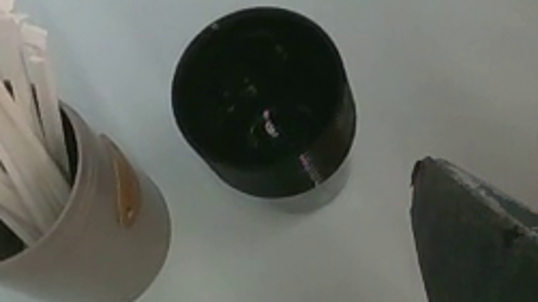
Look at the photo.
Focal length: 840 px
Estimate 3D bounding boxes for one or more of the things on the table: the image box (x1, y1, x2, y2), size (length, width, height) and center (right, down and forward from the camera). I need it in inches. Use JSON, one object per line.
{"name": "black cup", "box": [171, 9, 356, 210], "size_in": [3.6, 3.5, 5.4], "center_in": [0.3, -0.3, 19.3]}

